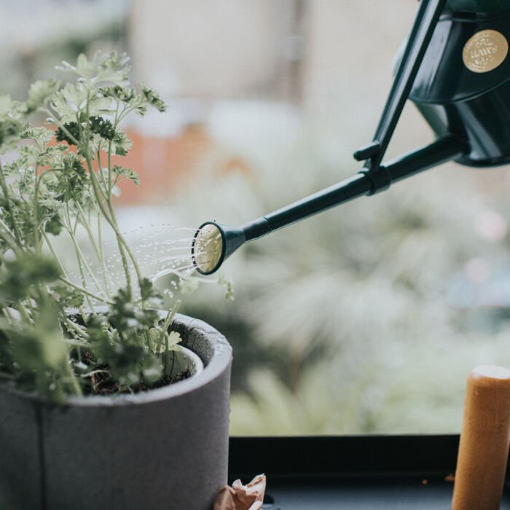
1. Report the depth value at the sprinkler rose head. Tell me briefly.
55 centimeters from the camera.
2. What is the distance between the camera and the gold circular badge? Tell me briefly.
59 centimeters from the camera.
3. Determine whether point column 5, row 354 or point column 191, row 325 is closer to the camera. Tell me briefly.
Point column 5, row 354 is closer to the camera.
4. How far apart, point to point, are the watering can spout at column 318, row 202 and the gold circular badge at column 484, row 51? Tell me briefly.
I'd say 15 centimeters.
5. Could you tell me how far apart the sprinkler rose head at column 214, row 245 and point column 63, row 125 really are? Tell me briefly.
About 12 centimeters apart.
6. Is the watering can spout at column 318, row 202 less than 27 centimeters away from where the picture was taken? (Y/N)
N
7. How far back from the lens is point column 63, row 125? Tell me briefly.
It's roughly 56 centimeters from the lens.
